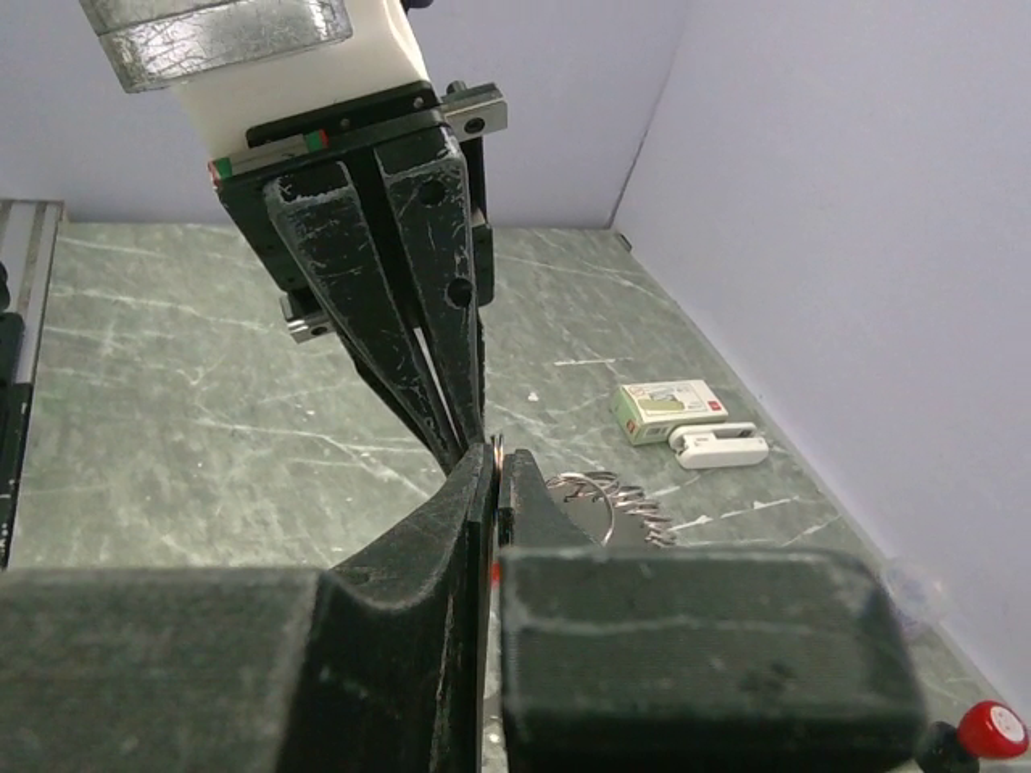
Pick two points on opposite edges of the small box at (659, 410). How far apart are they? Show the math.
True size ≈ 11.7 cm
Edges: (615, 417), (720, 402)
Apparent size = √((720 − 615)² + (417 − 402)²) = 106 px
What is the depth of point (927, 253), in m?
0.582
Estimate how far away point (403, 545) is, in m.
0.088
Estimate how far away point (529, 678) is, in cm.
3.0
